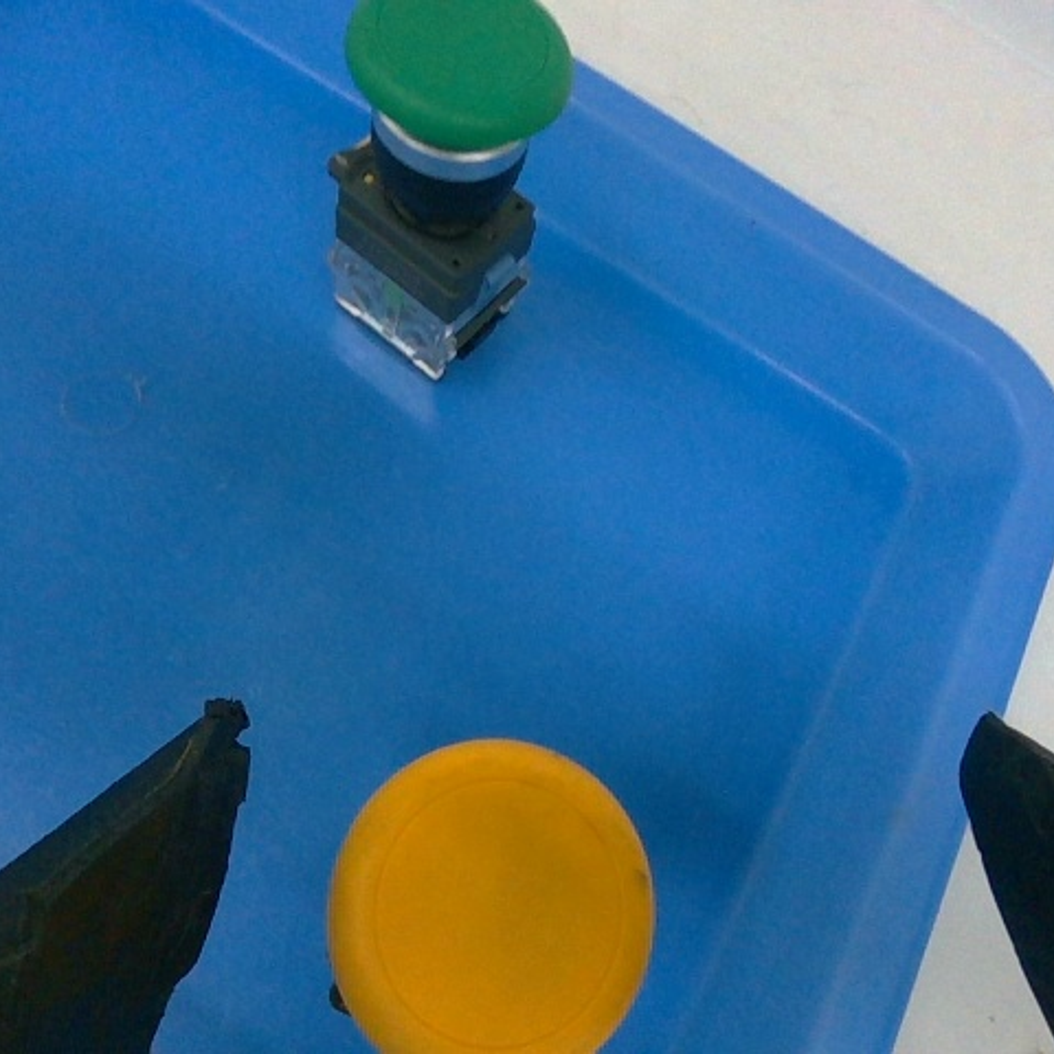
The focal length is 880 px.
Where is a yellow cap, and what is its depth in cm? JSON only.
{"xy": [492, 892], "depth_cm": 9.9}
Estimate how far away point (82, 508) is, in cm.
17.9
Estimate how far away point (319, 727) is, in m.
0.173
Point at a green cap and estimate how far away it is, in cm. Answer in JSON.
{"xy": [460, 58], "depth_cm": 14.2}
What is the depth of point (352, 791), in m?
0.171
